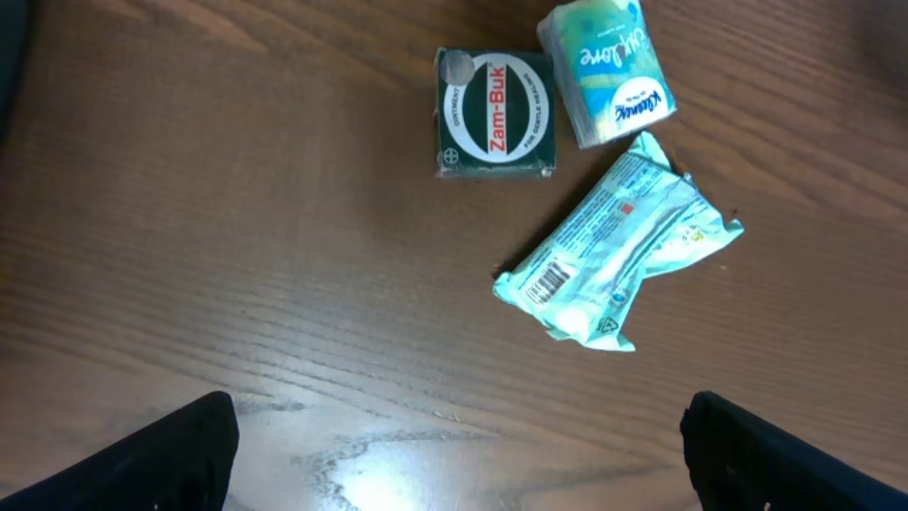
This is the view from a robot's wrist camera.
Where does the small box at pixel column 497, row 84 sit laterally compared with the fingertips?

Right: 2.0 cm

Are my finger tips less than 30 cm off from the barcode?

Yes

What lateral offset do the fingertips have to make up to be aligned with the green packet at pixel column 644, row 226?

Right: 9.8 cm

Suppose you drive the end effector forward by 10 cm. Would you still come up short of the small box?

Yes

